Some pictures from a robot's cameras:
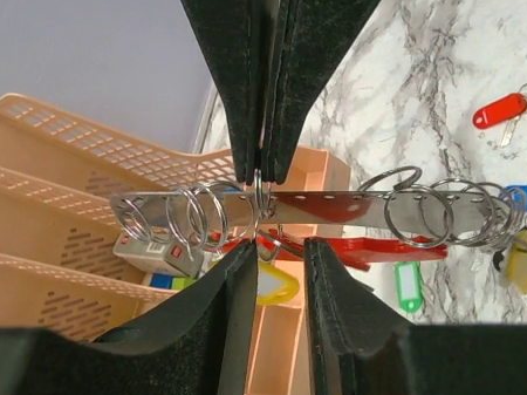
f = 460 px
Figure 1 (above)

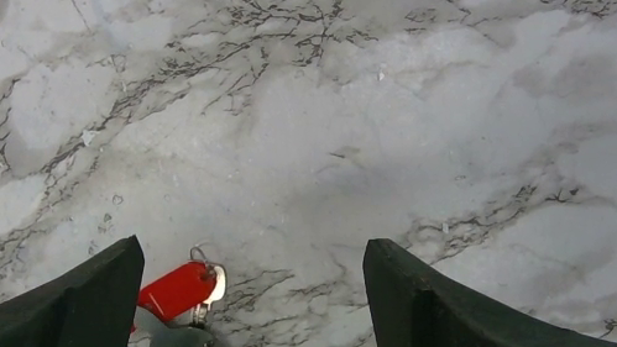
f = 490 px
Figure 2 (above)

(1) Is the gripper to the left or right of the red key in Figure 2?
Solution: right
